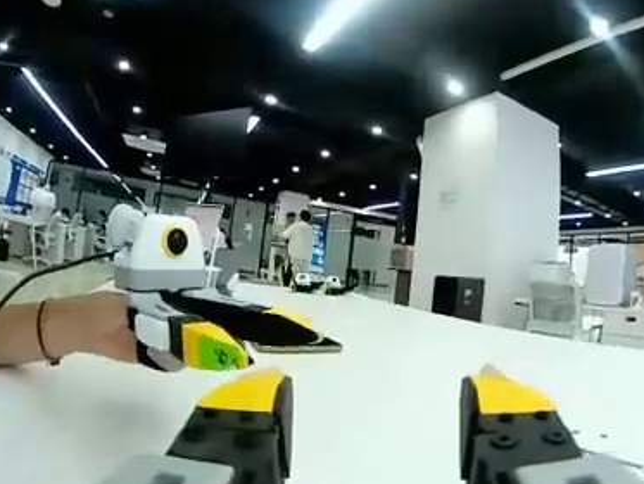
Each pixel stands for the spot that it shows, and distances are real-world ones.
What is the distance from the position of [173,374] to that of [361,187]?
15.343 ft

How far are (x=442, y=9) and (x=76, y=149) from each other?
5.763 metres

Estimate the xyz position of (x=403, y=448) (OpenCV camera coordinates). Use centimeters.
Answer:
(7.1, 20.2, 30.6)

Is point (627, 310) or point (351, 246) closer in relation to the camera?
point (627, 310)

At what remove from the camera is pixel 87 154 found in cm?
505.5

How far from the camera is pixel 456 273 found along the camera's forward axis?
9.509 ft

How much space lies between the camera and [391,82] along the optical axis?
10.514 ft

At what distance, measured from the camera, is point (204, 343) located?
0.212m

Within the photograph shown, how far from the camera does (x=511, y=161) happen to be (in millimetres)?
2762

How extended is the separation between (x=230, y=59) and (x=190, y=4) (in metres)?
0.809

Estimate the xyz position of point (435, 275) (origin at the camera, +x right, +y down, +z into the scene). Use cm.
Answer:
(93.6, 29.2, 291.4)

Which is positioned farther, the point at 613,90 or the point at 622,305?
the point at 613,90

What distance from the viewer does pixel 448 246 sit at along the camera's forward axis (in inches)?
120.52

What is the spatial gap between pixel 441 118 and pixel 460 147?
20.11 inches

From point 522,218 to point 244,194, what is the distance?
3.696 m

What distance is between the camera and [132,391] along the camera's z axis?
342 millimetres

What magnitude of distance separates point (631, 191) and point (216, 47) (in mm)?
5901

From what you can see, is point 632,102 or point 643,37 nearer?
point 643,37

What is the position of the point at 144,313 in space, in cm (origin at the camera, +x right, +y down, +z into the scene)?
(-12.9, 5.4, 23.9)

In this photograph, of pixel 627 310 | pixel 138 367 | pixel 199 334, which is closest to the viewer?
pixel 199 334

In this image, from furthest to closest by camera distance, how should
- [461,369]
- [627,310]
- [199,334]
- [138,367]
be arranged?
[627,310], [461,369], [138,367], [199,334]

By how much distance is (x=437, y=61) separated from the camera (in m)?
2.736

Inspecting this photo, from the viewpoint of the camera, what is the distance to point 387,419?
14.84 inches
